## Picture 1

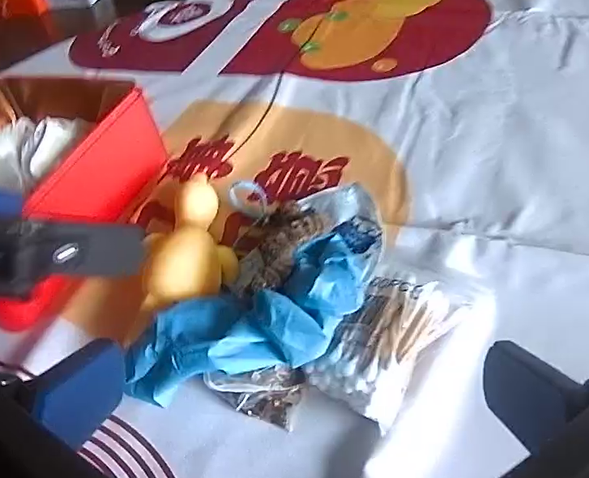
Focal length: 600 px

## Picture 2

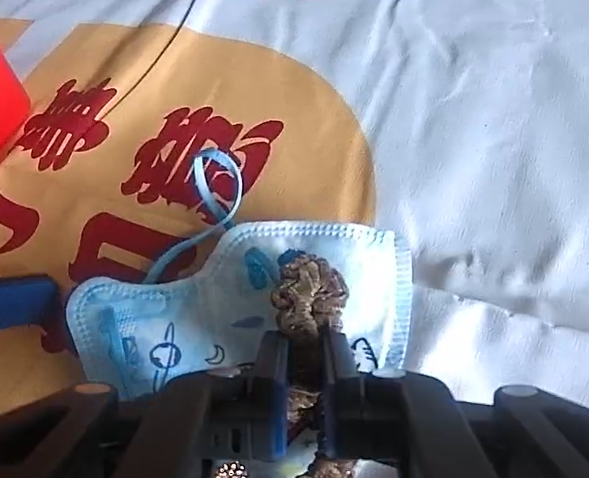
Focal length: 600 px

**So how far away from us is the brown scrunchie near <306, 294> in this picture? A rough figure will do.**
150 mm

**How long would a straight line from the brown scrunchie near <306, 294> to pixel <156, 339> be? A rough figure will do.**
50 mm

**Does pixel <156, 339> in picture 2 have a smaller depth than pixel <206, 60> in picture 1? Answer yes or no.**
yes

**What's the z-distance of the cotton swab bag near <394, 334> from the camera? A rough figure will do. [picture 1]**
263 mm

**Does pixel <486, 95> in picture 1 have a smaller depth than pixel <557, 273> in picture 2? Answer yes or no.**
no

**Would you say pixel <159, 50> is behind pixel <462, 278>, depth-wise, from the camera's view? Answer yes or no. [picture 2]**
yes

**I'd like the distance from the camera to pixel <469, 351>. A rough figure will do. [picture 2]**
170 mm

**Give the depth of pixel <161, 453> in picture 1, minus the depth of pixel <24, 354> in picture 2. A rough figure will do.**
65 mm

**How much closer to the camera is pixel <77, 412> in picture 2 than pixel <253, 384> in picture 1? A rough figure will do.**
186 mm

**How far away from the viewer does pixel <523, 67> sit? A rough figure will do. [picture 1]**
425 mm

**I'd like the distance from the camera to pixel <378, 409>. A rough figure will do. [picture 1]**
245 mm

